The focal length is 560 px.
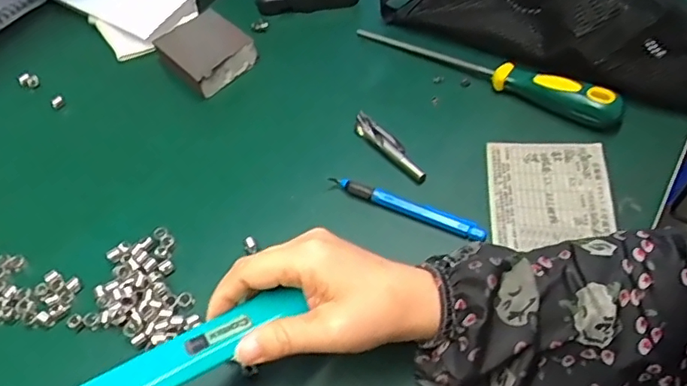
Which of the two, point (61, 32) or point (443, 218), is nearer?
point (443, 218)

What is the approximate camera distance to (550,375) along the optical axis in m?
0.327

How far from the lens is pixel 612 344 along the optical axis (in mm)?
310

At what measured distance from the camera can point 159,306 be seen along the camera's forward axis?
389mm

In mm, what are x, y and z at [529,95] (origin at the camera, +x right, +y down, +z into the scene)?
(161, -84, 482)

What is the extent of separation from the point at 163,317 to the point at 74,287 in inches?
3.16

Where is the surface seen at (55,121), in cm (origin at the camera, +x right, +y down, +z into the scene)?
(-27.7, -6.9, 53.6)

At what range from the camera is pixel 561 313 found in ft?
1.017

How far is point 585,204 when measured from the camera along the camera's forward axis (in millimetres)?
421

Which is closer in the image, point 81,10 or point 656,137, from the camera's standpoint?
point 656,137

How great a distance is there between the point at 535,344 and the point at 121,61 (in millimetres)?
473

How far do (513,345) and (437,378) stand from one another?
1.90 inches

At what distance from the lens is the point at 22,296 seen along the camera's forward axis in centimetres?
40.6

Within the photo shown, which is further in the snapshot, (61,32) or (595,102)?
(61,32)

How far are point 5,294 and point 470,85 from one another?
410 millimetres

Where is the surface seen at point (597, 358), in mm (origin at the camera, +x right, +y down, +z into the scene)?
(144, 94, 315)

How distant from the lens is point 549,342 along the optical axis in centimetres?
31.3

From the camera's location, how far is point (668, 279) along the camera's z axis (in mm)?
315

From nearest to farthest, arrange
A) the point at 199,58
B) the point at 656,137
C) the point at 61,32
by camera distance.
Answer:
1. the point at 656,137
2. the point at 199,58
3. the point at 61,32

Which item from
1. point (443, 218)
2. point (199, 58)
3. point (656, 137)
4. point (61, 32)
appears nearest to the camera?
point (443, 218)

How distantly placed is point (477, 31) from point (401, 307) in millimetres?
320

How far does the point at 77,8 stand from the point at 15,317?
0.362 m

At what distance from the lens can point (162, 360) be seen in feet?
0.932
